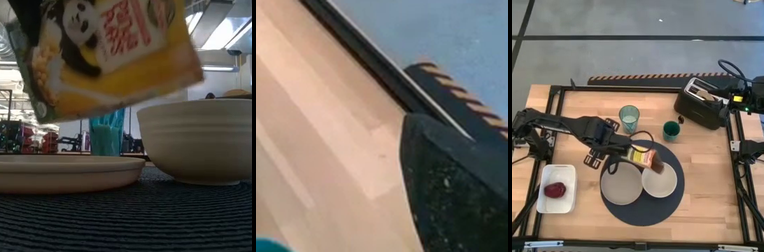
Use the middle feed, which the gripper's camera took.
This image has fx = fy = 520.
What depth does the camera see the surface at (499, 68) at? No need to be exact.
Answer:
Maybe 188cm.
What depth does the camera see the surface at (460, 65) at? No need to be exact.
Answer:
Maybe 187cm.
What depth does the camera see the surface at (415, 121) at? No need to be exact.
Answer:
Maybe 11cm.
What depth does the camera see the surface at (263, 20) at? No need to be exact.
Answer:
Maybe 68cm.
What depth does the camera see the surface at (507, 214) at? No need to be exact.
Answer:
Maybe 8cm.
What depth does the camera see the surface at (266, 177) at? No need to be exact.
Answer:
Maybe 54cm.
